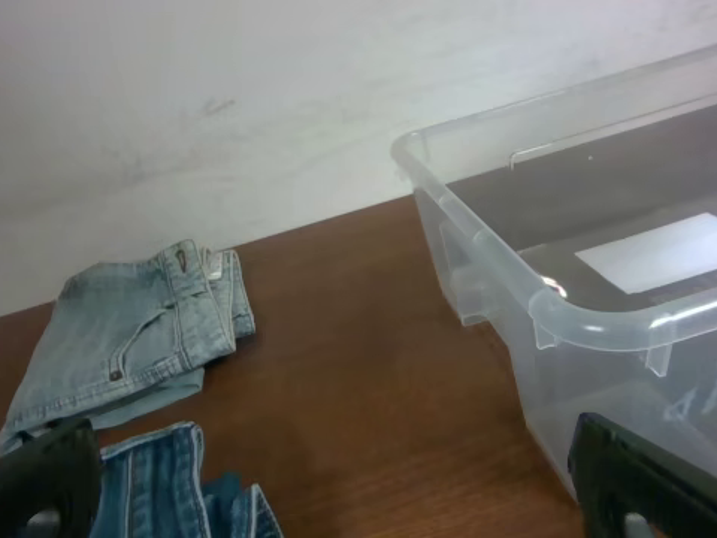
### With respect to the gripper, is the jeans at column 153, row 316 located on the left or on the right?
Left

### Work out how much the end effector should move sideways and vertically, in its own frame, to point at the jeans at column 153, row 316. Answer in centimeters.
18.1cm to the left and 17.5cm down

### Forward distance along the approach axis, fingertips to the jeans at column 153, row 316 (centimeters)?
Roughly 33.2cm

